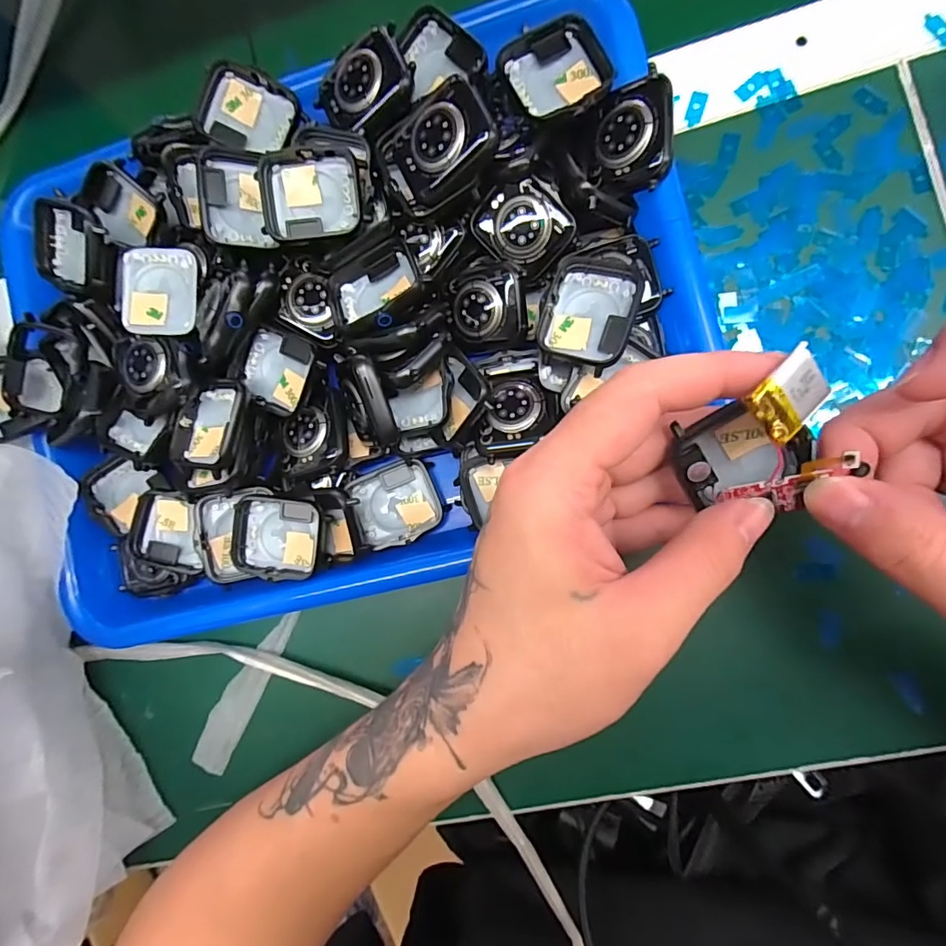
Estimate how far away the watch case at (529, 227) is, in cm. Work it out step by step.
Opposite edges: (491, 193), (559, 256)
Physical size: about 4.2 cm
Size in pixels = sqrt((559 - 491)^2 + (256 - 193)^2) = 93 px
Focal length: about 500 px
Depth = focal length * physical size / size in pixels = 500 * 4.2 / 93 = 22.6 cm
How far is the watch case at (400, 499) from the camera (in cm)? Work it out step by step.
Opposite edges: (355, 518), (436, 491)
Physical size: about 4.2 cm
Size in pixels = sqrt((436 - 355)^2 + (518 - 491)^2) = 85 px
Depth = focal length * physical size / size in pixels = 500 * 4.2 / 85 = 24.7 cm
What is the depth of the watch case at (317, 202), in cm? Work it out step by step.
Opposite edges: (262, 196), (361, 196)
Physical size: about 4.3 cm
Size in pixels = 361 - 262 = 99 px
Depth = focal length * physical size / size in pixels = 500 * 4.3 / 99 = 21.7 cm
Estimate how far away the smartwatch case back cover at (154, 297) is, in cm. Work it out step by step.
Opposite edges: (160, 247), (160, 336)
Physical size: about 4.0 cm
Size in pixels = 336 - 247 = 89 px
Depth = focal length * physical size / size in pixels = 500 * 4.0 / 89 = 22.5 cm
